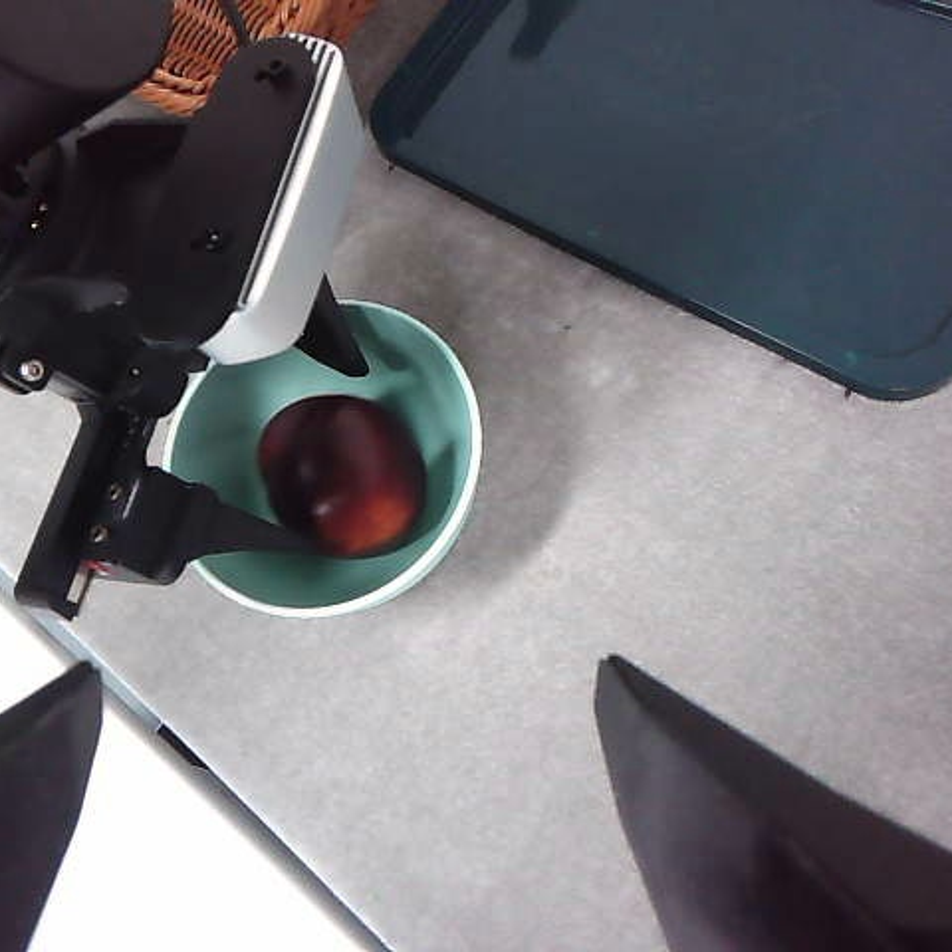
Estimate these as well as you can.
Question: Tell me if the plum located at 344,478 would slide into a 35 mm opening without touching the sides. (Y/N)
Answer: N.

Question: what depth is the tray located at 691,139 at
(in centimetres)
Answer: Approximately 36.8 cm.

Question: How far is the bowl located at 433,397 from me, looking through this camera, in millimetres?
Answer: Approximately 339 mm.

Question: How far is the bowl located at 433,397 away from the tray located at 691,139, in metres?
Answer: Approximately 0.156 m.

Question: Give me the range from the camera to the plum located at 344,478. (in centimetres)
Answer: Approximately 30.0 cm.

